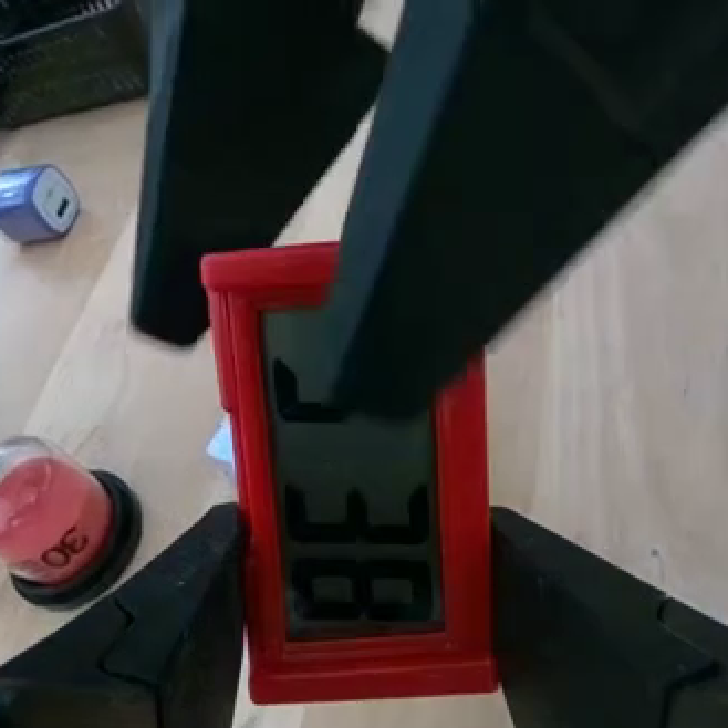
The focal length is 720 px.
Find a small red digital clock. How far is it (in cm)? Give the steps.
Position in the image: (361, 487)
Edges: (238, 486), (486, 457)
Apparent span = sqrt((486 - 238)^2 + (486 - 457)^2) = 250 px
Real span ≈ 3.1 cm
Depth = focal length * real span / apparent span = 720 * 3.1 / 250 = 8.9 cm
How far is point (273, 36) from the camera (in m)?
0.120
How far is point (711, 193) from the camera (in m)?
0.208
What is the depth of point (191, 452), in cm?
23.0
